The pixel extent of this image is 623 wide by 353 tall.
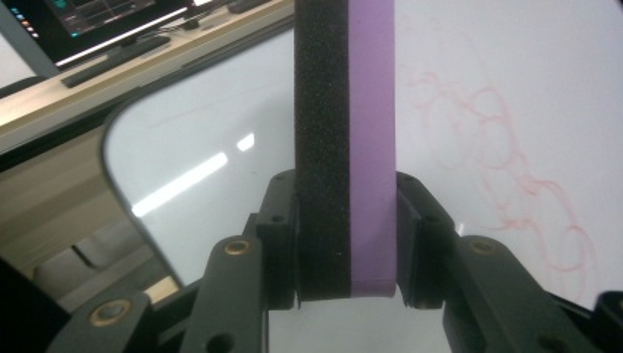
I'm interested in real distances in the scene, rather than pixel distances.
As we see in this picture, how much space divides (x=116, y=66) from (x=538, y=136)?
1315 millimetres

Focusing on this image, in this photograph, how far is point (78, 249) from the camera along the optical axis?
1.569 m

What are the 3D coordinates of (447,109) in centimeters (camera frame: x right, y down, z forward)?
(9.0, -4.3, 20.7)

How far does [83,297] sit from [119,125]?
5.298 ft

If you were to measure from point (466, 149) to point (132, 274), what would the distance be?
5.219 feet

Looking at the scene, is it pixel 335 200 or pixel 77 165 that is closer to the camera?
pixel 335 200

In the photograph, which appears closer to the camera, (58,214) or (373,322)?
(373,322)

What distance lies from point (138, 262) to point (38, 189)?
0.546 m

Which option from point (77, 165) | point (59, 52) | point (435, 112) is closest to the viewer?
point (435, 112)

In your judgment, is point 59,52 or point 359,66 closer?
point 359,66

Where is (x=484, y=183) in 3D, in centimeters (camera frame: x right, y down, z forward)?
(11.3, 0.5, 20.5)

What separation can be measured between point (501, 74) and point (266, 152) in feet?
0.581

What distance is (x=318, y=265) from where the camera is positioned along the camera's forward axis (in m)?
0.077

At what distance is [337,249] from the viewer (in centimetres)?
7.6

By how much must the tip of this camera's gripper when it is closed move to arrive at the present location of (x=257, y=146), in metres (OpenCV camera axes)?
(-0.039, -0.023, 0.060)

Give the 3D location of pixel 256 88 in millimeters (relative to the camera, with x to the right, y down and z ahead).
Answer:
(-30, -48, 178)

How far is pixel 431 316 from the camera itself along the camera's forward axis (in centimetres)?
18.2

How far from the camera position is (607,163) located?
233 mm

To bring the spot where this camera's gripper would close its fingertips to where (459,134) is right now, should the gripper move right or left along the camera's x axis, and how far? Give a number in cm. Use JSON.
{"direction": "right", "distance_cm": 8.6}

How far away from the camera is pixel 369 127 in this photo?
75mm

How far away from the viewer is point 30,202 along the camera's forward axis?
1.085 meters

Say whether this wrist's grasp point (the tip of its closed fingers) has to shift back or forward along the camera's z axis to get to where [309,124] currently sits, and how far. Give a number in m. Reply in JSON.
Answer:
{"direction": "back", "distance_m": 0.037}

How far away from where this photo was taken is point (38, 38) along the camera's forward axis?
1149 mm

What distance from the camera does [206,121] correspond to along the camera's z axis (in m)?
0.168

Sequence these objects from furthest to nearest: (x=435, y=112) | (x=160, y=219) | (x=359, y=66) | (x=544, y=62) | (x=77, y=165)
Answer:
(x=77, y=165) > (x=544, y=62) > (x=435, y=112) > (x=160, y=219) > (x=359, y=66)

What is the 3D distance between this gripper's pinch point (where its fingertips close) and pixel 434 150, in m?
0.112
